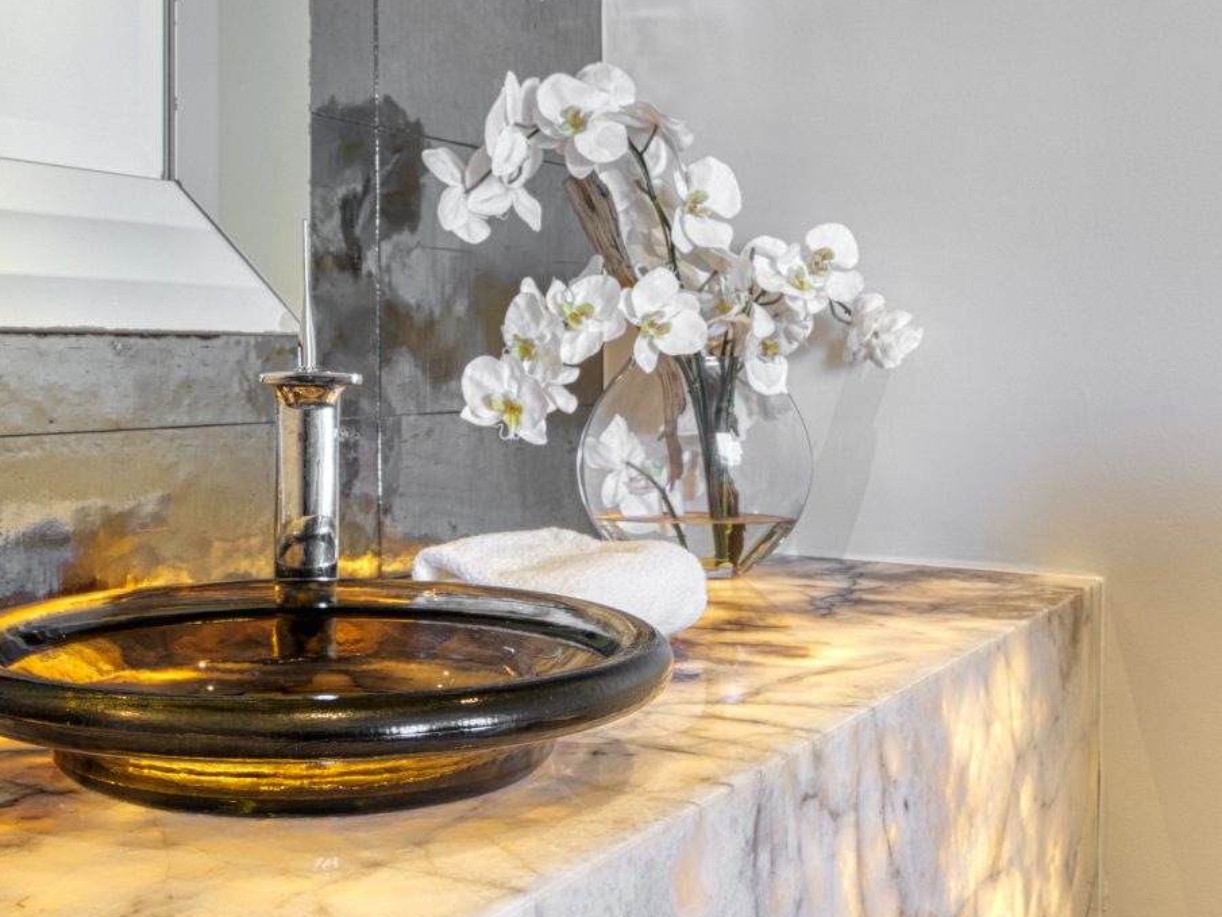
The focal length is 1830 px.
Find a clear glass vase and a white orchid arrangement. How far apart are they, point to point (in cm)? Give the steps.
Clear glass vase: at (692, 465), depth ≈ 179.1 cm
White orchid arrangement: at (646, 268), depth ≈ 181.1 cm
Gap in the image plane ≈ 19.9 cm
Depth gap = 181.1 - 179.1 = 2.0 cm
Straight-line distance = sqrt(gap in the image plane^2 + depth gap^2) = sqrt(19.9^2 + 2.0^2) = 20.0 cm
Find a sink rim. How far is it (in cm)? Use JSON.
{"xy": [282, 708], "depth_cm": 88.8}
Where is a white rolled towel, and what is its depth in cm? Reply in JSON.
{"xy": [578, 570], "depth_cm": 138.6}
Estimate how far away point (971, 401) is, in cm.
190.3
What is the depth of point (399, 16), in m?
1.814
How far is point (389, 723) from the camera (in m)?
0.883
